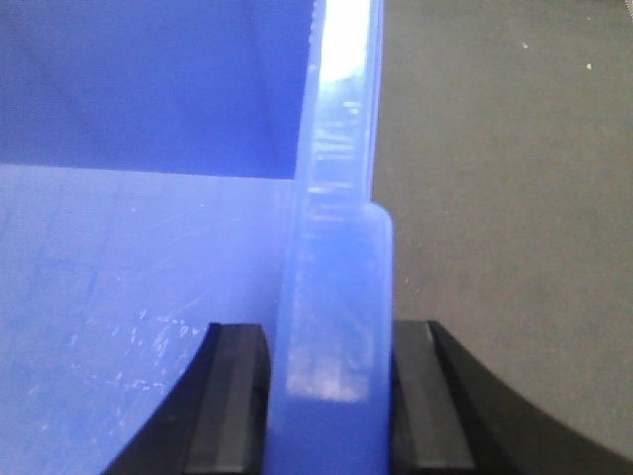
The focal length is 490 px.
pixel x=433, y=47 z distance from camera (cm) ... 72.5
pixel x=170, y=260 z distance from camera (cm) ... 27.9
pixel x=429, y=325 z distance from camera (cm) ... 10.5
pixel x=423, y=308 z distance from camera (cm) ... 48.1
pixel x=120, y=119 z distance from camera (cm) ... 27.5
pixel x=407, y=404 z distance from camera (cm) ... 8.3
